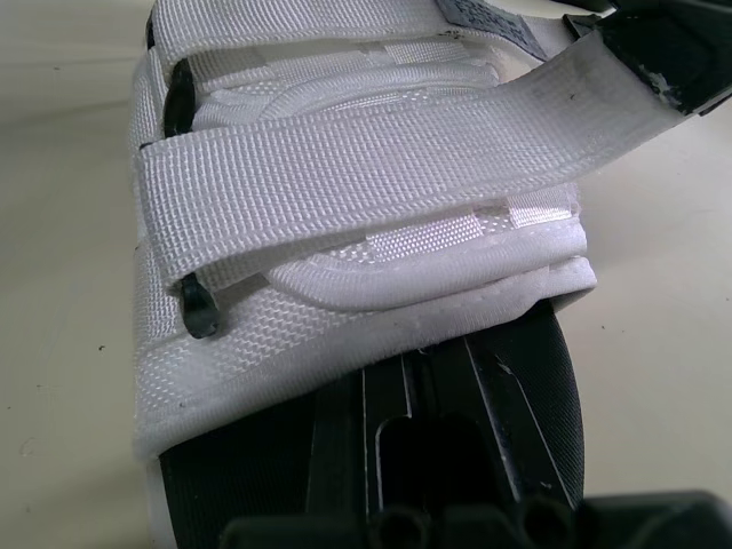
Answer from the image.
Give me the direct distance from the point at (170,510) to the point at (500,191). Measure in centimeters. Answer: 7.8 cm
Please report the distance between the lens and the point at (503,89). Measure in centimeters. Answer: 9.0 cm
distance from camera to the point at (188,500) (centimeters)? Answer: 7.5 cm
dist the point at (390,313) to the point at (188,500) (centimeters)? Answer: 4.7 cm
